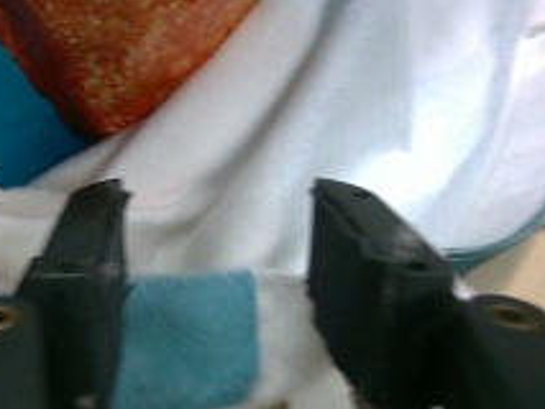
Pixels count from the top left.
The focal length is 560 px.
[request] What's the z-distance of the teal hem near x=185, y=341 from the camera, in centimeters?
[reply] 10.8 centimeters.
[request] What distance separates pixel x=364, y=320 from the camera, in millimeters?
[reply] 82 millimeters.
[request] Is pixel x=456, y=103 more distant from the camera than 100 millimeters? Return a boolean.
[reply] True
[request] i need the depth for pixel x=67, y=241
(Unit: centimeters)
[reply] 7.6 centimeters.
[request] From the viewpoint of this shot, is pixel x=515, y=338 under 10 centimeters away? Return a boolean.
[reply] True
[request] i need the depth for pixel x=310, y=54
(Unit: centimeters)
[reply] 15.7 centimeters.
